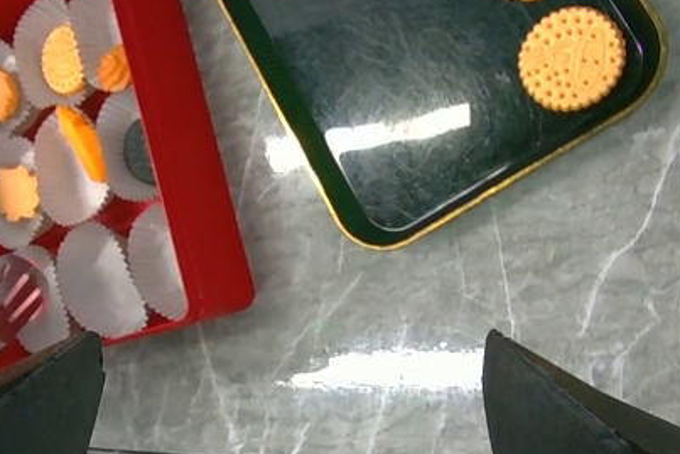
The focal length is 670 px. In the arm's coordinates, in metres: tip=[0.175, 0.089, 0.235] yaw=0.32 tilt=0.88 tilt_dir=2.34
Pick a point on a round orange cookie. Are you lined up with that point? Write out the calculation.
Round orange cookie: pixel (574, 51)
Spot straight below the gripper: (511, 260)
Offset right in the picture ≈ 0.030 m
Offset up in the picture ≈ 0.102 m
Picture right, in the arm's axes = (cos(yaw), sin(yaw)) = (cos(0.32), sin(0.32)) = (0.949, 0.315)
Picture up, in the arm's axes = (-sin(yaw), cos(yaw)) = (-0.315, 0.949)
Move = offset right * picture right + offset up * picture up = 0.030 * (0.949, 0.315) + 0.102 * (-0.315, 0.949) = (-0.004, 0.106) m
New position = tip + move = (0.175, 0.089) + (-0.004, 0.106) = (0.171, 0.195) m
Length of the move = sqrt((-0.004)^2 + 0.106^2) = 0.106 m
Lined up (within 0.02 m)? 0.106 >= 0.02, so no
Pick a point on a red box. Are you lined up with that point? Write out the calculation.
Red box: pixel (181, 135)
Spot straight below the gripper: (511, 260)
Offset right in the picture ≈ -0.188 m
Offset up in the picture ≈ 0.071 m
Picture right, in the arm's axes = (cos(yaw), sin(yaw)) = (cos(0.32), sin(0.32)) = (0.949, 0.315)
Picture up, in the arm's axes = (-sin(yaw), cos(yaw)) = (-0.315, 0.949)
Move = offset right * picture right + offset up * picture up = -0.188 * (0.949, 0.315) + 0.071 * (-0.315, 0.949) = (-0.201, 0.008) m
New position = tip + move = (0.175, 0.089) + (-0.201, 0.008) = (-0.026, 0.097) m
Length of the move = sqrt((-0.201)^2 + 0.008^2) = 0.201 m
Lined up (within 0.02 m)? 0.201 >= 0.02, so no
